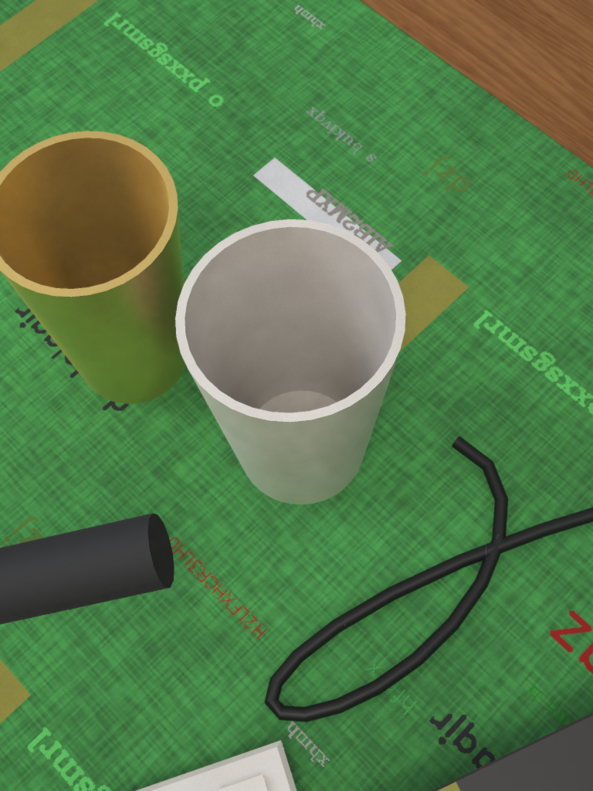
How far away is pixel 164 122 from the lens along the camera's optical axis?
521mm

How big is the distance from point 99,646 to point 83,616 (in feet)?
0.044

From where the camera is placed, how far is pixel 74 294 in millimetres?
358

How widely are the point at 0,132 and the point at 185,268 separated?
12.1cm

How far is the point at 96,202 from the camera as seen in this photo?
1.360 feet

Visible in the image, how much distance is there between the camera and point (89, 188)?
0.407m

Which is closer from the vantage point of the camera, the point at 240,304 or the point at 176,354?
the point at 240,304

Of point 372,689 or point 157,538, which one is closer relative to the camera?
point 157,538

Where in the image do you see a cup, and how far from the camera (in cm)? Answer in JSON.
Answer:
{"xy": [293, 351], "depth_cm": 42.9}

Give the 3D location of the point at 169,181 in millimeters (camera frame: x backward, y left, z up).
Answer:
(-376, 44, 74)

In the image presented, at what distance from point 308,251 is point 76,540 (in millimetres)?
130

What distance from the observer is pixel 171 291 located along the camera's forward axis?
1.298 ft

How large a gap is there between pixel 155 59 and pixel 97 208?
0.153 metres

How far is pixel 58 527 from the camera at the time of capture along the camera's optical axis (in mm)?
438

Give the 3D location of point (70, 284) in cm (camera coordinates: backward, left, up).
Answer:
(-44.2, 9.1, 4.5)

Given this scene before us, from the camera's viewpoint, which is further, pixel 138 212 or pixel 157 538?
pixel 138 212

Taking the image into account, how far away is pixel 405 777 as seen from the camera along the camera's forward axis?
39.3 centimetres

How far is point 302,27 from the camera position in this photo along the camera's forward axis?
543mm
